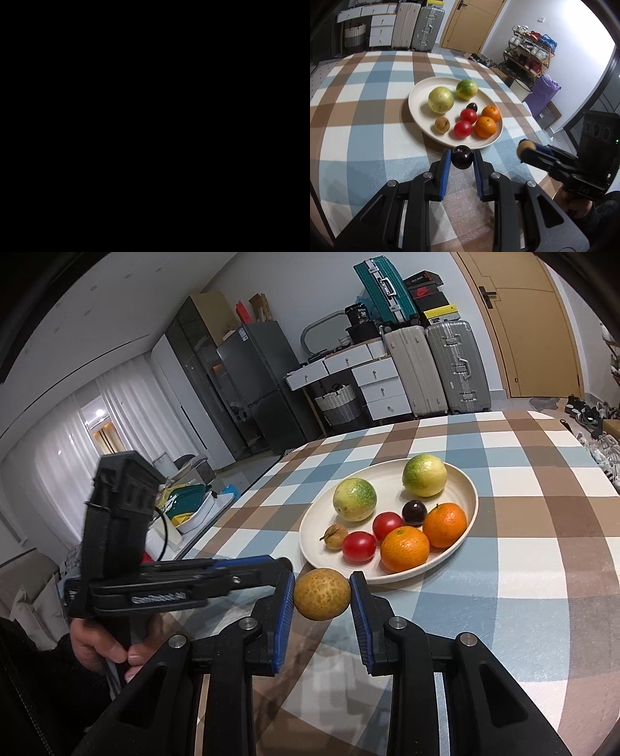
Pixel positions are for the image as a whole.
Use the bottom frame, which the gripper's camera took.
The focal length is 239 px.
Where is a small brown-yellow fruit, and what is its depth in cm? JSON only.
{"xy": [321, 597], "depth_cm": 10.8}
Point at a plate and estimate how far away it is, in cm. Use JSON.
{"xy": [469, 488], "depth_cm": 20.8}
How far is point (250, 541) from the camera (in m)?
0.360
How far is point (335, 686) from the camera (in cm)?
14.2
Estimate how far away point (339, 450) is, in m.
0.515
